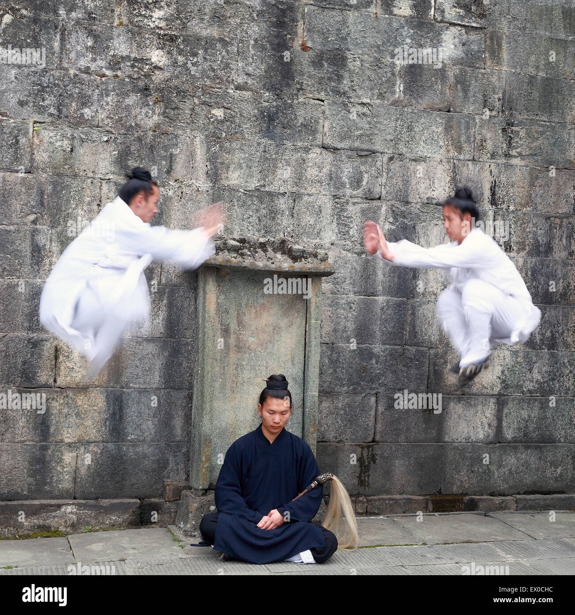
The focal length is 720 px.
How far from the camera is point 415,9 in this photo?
280 inches

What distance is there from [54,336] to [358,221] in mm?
3024

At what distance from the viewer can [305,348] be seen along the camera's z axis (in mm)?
6516

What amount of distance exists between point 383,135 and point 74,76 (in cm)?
292

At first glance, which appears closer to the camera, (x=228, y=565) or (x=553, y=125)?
(x=228, y=565)

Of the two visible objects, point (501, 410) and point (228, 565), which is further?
point (501, 410)

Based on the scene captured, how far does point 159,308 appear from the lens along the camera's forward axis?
6.59 meters

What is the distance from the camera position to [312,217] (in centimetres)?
694

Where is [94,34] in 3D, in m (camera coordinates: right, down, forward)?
(-1.72, -2.42, 6.44)

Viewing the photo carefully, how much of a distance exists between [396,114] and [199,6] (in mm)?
2123

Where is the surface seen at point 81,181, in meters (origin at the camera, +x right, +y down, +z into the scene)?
(-1.82, -1.11, 6.41)

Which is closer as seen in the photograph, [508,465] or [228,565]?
[228,565]

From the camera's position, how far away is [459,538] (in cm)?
642

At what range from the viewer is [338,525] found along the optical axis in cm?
605

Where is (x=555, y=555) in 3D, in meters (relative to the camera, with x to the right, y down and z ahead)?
(2.23, 2.06, 6.02)

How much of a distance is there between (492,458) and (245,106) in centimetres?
424

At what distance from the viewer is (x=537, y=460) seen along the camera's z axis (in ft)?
24.4

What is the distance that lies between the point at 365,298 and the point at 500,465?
2214 mm

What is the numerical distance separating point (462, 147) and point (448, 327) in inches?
70.8

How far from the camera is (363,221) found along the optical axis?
7055 mm

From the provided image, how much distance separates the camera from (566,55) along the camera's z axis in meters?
7.42
